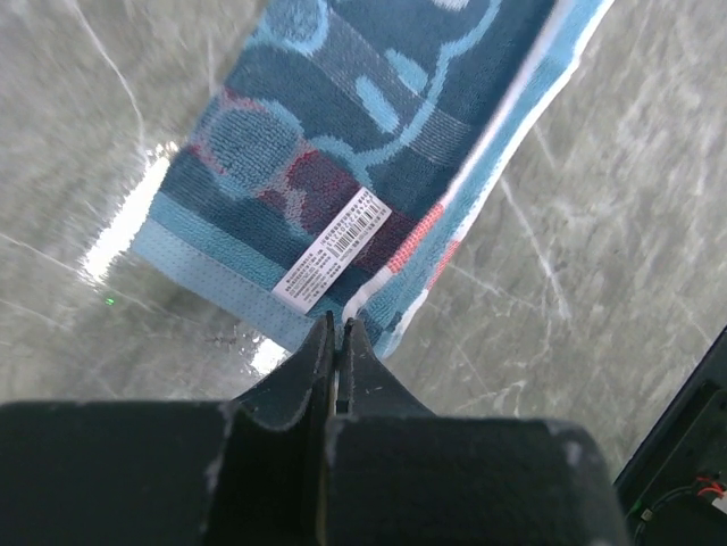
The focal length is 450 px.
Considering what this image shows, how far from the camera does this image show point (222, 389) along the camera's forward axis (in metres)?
0.203

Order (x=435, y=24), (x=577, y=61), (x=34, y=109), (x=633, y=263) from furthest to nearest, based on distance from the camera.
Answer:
(x=633, y=263), (x=577, y=61), (x=435, y=24), (x=34, y=109)

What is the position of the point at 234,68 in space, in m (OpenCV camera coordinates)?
(-0.051, -0.082, 0.176)

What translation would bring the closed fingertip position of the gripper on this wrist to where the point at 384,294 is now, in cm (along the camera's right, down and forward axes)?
(1.6, -1.0, 4.7)

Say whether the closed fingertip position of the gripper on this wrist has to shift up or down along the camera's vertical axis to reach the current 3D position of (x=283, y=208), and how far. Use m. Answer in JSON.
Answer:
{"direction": "up", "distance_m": 0.046}

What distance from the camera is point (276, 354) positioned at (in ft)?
0.680

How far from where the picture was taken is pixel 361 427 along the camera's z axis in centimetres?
3.3

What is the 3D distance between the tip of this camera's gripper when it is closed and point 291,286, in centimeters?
5.0

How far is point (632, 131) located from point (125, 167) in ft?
0.834

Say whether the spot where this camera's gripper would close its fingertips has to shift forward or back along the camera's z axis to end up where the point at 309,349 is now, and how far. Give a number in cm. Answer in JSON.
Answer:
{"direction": "back", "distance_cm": 3.7}

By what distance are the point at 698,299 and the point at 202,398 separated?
306mm

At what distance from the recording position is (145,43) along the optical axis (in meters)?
0.167

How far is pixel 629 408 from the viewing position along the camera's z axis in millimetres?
288

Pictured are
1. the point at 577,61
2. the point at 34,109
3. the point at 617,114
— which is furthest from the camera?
the point at 617,114

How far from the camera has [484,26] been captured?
0.193m

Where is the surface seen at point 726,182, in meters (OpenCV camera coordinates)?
(0.225, -0.058, 0.272)

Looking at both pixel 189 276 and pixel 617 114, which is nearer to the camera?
pixel 189 276

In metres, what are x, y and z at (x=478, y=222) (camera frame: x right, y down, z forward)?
(0.059, -0.027, 0.225)

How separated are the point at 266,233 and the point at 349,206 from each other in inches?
1.46

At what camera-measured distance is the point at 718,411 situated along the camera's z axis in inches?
11.84

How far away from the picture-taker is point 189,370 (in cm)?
19.7

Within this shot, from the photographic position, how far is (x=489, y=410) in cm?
25.2

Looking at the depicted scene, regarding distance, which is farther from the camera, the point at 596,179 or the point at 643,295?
the point at 643,295

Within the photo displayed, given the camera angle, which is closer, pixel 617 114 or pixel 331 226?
pixel 331 226

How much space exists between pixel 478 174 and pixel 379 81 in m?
0.060

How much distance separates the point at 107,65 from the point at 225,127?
47 millimetres

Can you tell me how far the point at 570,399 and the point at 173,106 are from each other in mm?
265
